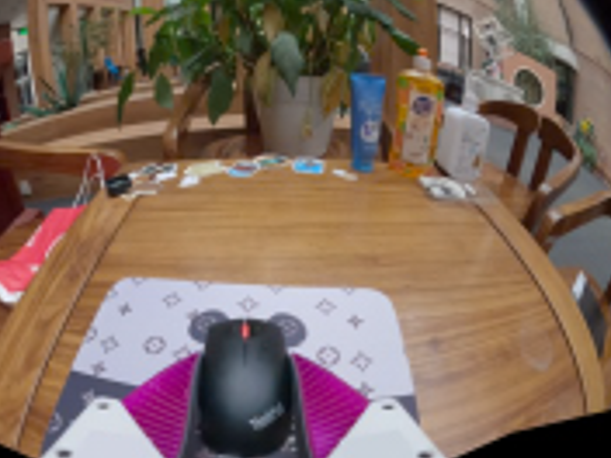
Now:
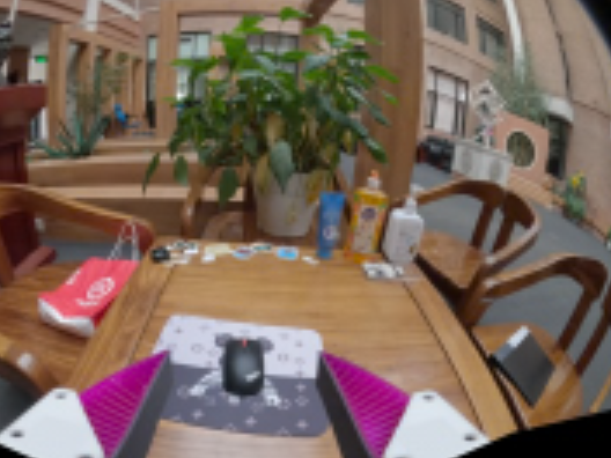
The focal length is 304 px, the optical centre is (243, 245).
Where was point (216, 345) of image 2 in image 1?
[192, 336]
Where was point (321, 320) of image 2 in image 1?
[383, 270]
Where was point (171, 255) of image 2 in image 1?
[135, 183]
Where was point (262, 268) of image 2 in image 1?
[273, 189]
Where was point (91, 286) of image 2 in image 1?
[51, 244]
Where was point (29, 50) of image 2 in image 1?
[9, 24]
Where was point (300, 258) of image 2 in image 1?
[328, 172]
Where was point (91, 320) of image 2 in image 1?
hidden
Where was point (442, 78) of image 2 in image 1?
[444, 12]
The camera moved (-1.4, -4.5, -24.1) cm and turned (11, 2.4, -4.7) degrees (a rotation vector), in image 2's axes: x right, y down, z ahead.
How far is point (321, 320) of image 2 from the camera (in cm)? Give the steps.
Match in image 1: (383, 270)
Lens distortion: too large to triangulate
Depth by eye: about 50.9 cm
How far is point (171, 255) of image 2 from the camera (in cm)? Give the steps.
Match in image 1: (135, 183)
Lens distortion: too large to triangulate
Depth by eye: about 69.1 cm
